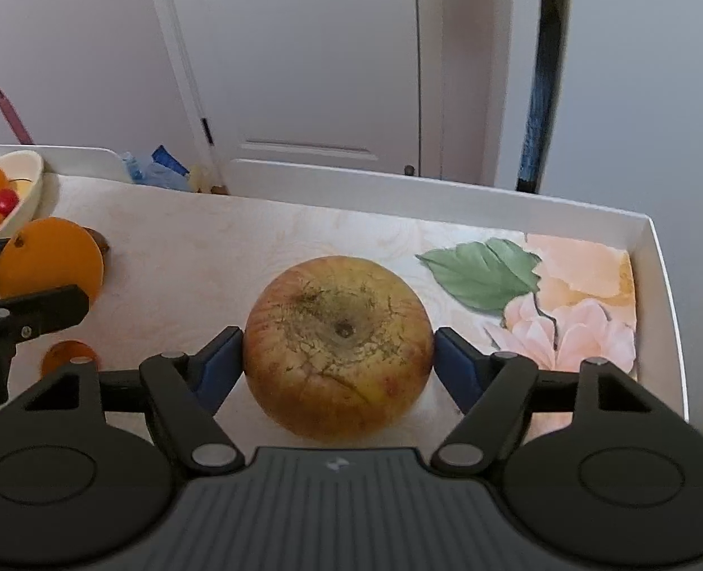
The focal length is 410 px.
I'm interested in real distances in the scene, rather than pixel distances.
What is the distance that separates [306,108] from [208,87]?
1.187 ft

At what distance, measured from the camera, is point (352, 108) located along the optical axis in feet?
3.803

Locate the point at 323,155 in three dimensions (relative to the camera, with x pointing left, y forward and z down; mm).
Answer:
(92, 1332, -427)

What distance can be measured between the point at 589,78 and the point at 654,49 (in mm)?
53

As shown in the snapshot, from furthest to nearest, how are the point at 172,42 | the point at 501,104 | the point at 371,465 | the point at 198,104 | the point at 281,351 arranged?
the point at 198,104 > the point at 172,42 > the point at 501,104 > the point at 281,351 > the point at 371,465

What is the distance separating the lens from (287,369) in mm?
116

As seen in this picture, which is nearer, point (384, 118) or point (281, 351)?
point (281, 351)

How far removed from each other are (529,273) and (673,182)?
6.34 inches

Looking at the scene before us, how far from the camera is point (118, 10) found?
88.8cm

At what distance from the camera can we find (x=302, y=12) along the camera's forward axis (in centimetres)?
95.3

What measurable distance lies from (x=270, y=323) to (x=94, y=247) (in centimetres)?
11.2

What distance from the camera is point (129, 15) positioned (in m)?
0.933

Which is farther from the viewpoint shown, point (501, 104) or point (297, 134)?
point (297, 134)

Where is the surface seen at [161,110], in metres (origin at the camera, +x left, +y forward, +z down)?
(0.637, 1.209, -0.570)

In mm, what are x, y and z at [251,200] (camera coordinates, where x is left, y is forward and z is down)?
(70, 281, -58)

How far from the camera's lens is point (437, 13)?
86.0 cm

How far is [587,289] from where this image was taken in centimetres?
20.9

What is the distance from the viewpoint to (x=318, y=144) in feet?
4.286

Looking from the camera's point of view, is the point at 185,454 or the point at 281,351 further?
the point at 281,351

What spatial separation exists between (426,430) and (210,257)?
0.167 m

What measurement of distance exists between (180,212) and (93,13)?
3.414 feet

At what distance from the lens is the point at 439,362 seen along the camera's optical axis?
0.426 feet

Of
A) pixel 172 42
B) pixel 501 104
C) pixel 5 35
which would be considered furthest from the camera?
pixel 172 42
